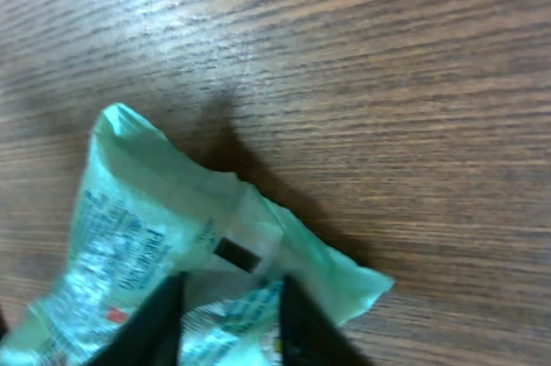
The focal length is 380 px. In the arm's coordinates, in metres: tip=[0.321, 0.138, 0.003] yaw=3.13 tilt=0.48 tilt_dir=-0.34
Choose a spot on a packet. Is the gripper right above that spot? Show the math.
Packet: pixel (169, 218)
Where the gripper would land: (231, 293)
Offset right in the image ≈ -0.011 m
Offset up in the image ≈ 0.022 m
Image right, in the arm's axes = (cos(yaw), sin(yaw)) = (cos(3.13), sin(3.13)) = (-1.000, 0.012)
Image up, in the arm's axes = (-sin(yaw), cos(yaw)) = (-0.012, -1.000)
Move = offset right · image right + offset up · image up = -0.011 · (-1.000, 0.012) + 0.022 · (-0.012, -1.000) = (0.011, -0.022) m
Target = tip + move = (0.321, 0.138) + (0.011, -0.022) = (0.332, 0.116) m
Distance to move = √(0.011² + (-0.022)²) = 0.025 m
Lined up (within 0.02 m)? 0.025 ≥ 0.02, so no
